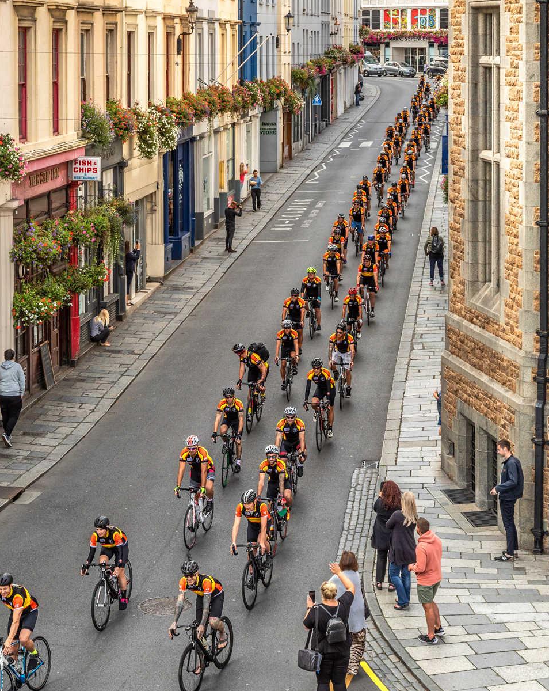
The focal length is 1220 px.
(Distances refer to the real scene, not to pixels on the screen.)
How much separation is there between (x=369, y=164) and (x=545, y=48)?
45703 mm

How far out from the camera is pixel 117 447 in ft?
73.6

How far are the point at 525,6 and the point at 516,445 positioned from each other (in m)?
6.12

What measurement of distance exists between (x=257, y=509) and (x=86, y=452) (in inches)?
281

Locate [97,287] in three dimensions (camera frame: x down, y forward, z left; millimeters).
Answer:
(-1309, 27333, 3965)

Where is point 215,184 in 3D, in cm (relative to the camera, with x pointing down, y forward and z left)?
(-607, 4600, 223)

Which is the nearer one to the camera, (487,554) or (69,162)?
(487,554)

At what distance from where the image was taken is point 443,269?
37.4m

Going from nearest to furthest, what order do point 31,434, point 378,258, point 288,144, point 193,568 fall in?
point 193,568 < point 31,434 < point 378,258 < point 288,144

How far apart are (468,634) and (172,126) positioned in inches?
901

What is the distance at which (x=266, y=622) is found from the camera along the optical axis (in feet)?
49.2

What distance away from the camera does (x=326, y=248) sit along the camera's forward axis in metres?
41.4

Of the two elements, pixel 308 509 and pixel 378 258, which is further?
pixel 378 258

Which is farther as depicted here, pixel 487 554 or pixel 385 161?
pixel 385 161

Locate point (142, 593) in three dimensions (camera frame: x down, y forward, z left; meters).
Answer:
(3.20, 15.84, 1.71)

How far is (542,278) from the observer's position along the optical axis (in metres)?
17.0

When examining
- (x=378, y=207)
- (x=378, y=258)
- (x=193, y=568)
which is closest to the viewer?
(x=193, y=568)

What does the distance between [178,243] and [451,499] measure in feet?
70.5

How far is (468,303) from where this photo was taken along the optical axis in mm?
19468

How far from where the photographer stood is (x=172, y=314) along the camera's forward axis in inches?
1293

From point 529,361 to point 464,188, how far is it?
11.5 ft

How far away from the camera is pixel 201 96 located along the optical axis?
132ft

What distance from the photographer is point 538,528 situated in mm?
17234
